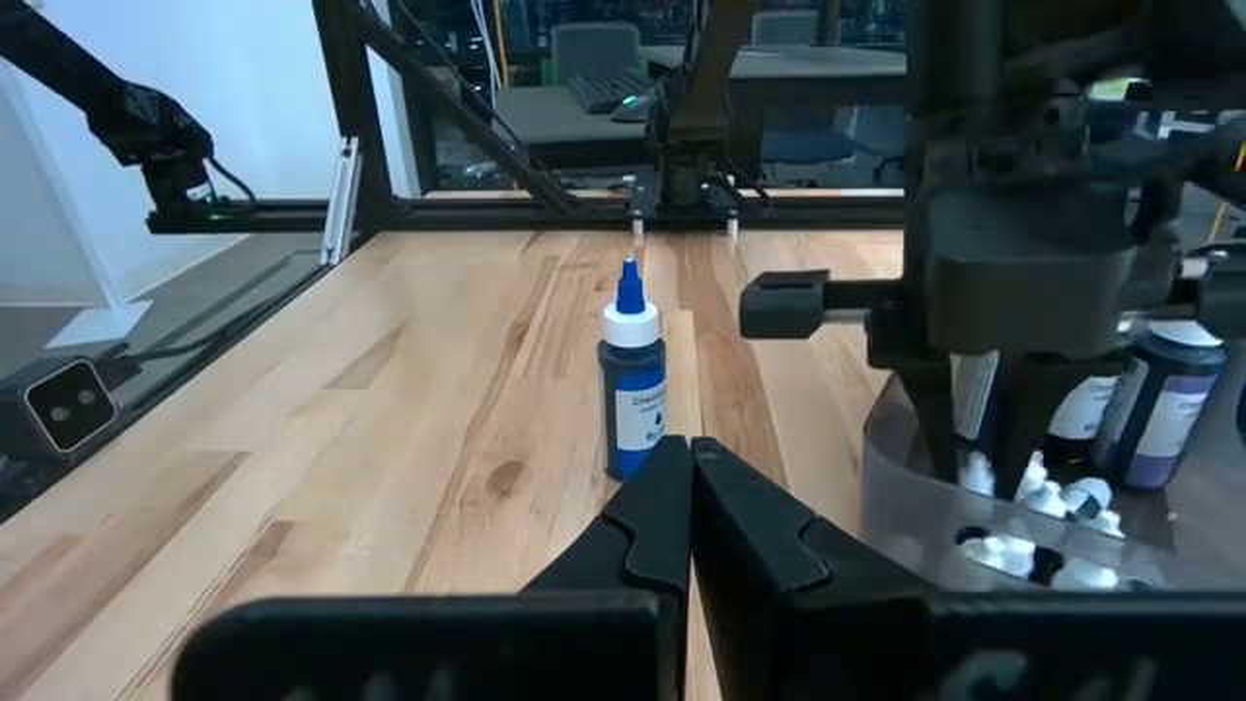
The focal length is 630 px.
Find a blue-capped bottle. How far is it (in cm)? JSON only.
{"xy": [629, 351], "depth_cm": 30.4}
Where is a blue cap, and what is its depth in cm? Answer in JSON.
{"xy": [629, 302], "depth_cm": 30.2}
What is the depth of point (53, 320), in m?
2.637
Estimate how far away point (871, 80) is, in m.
0.998
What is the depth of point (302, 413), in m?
0.407
